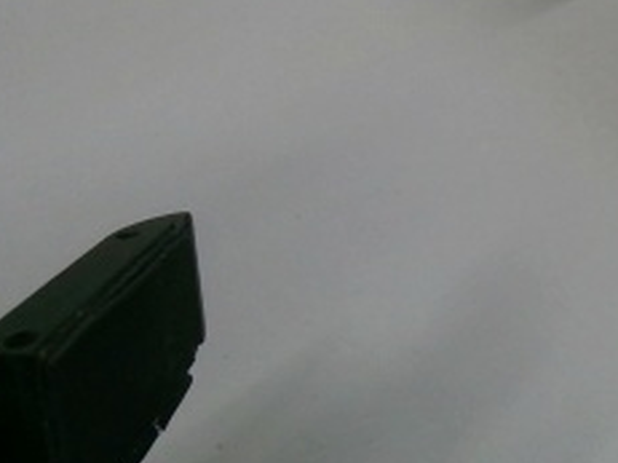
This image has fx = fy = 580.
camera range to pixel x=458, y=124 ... 0.19 meters.
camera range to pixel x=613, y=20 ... 0.23 meters.
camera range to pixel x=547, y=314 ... 0.14 meters.
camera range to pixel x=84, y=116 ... 0.18 meters.
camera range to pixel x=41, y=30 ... 0.21 meters.
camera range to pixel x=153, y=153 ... 0.18 meters.
